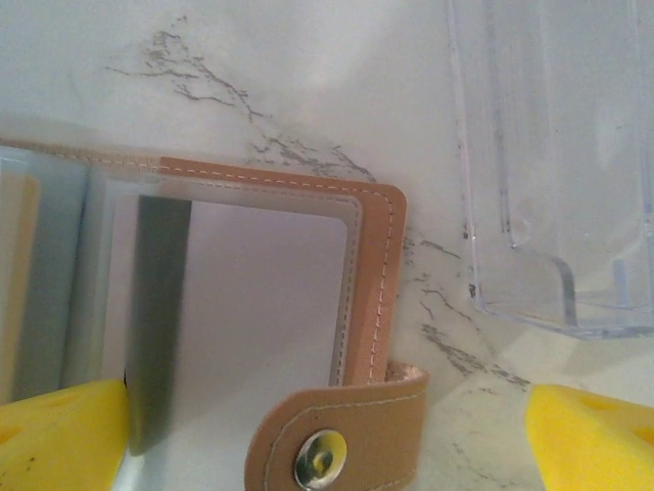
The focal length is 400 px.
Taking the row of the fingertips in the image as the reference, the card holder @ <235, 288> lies above it.
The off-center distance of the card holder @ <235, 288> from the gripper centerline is 2 cm to the left.
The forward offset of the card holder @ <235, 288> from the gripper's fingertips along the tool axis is 1 cm.
